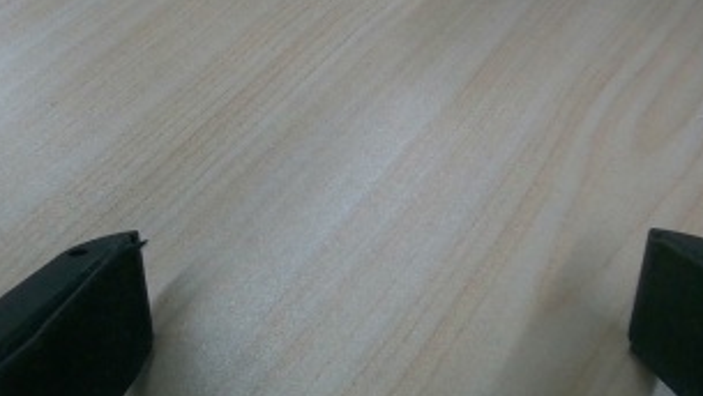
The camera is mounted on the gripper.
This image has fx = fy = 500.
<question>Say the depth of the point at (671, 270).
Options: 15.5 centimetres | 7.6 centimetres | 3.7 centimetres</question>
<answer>7.6 centimetres</answer>
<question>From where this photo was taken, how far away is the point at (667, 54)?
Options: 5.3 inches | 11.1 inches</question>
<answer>5.3 inches</answer>
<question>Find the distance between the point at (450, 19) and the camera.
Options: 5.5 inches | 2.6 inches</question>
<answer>5.5 inches</answer>
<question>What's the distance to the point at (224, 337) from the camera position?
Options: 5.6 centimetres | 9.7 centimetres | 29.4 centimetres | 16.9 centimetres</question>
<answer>9.7 centimetres</answer>
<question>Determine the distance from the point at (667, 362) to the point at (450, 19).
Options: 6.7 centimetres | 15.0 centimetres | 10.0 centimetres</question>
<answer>10.0 centimetres</answer>
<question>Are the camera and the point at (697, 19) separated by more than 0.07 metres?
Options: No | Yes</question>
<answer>Yes</answer>
